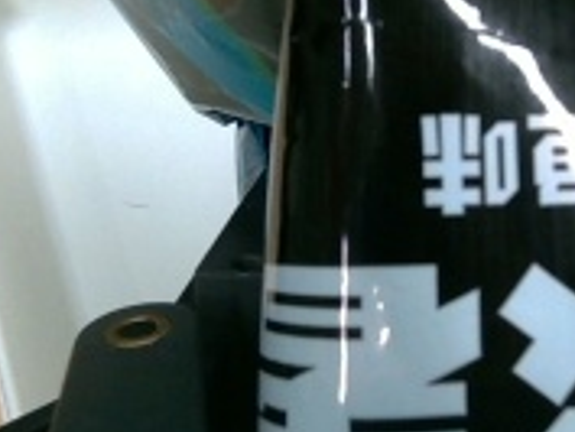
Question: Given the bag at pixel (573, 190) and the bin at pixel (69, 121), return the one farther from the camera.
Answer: The bin is further away.

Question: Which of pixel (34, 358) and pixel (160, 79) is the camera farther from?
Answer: Pixel (160, 79) is further away.

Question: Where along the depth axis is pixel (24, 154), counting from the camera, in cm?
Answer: Looks like 26.4 centimetres.

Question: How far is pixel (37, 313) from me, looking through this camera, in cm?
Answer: Pixel (37, 313) sits about 24.1 centimetres away.

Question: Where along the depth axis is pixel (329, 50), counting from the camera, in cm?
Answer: It's 5.9 centimetres away.

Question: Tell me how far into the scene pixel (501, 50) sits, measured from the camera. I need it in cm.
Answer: Around 5.7 centimetres.

